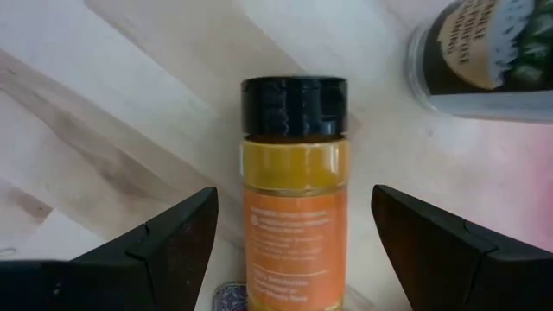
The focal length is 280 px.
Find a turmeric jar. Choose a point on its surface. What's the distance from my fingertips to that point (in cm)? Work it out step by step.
Where the fingertips would meet: pixel (302, 201), depth ≈ 10.9 cm
Turmeric jar: pixel (295, 106), depth ≈ 10.1 cm
Forward = object depth − fingertip depth = 10.1 − 10.9 = -0.8 cm
Right of the fingertips ≈ -0.3 cm
Down from the fingertips ≈ -3.5 cm
Straight-line distance = √(forward² + right² + down²) = √((-0.8)² + (-0.3)² + (-3.5)²) = 3.6 cm
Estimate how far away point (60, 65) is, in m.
0.129
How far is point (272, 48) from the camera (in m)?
0.139
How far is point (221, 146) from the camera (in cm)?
14.4
